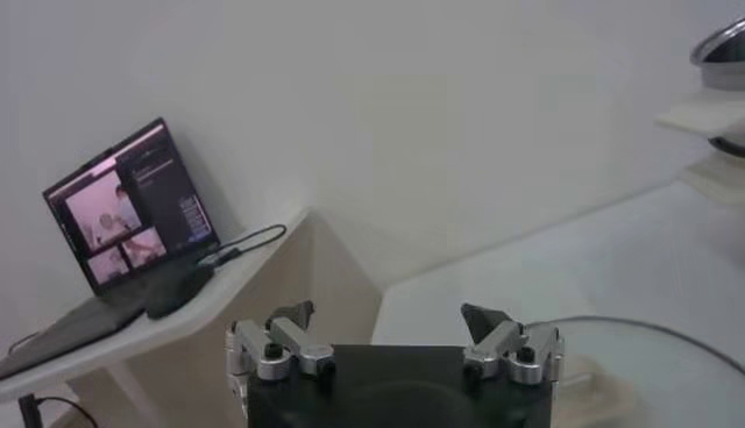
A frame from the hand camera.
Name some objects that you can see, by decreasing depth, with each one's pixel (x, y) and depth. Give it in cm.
1. black laptop: [133, 216], 75.4 cm
2. black computer mouse: [163, 299], 43.9 cm
3. beige plastic object: [587, 396], 30.4 cm
4. white rack: [707, 113], 27.4 cm

